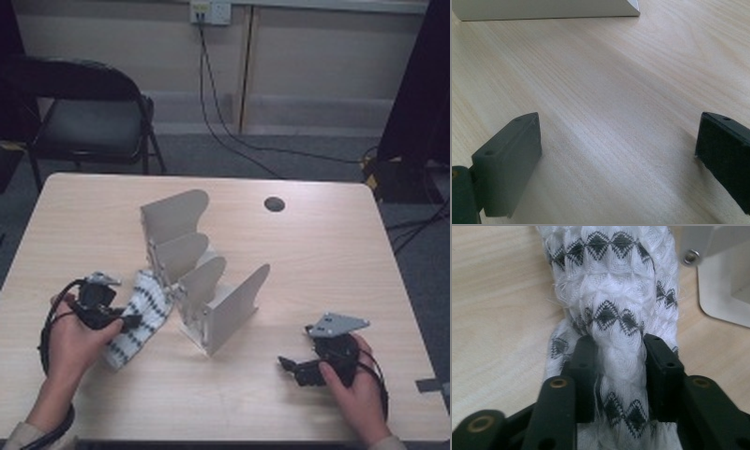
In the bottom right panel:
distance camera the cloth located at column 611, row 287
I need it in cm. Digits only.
8.7
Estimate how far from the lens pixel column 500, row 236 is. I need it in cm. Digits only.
13.1
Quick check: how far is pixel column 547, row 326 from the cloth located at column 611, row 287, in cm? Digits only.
5.0
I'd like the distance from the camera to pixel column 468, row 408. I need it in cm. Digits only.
9.6
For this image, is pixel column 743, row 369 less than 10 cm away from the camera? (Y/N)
N
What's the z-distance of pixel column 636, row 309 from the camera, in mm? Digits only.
87
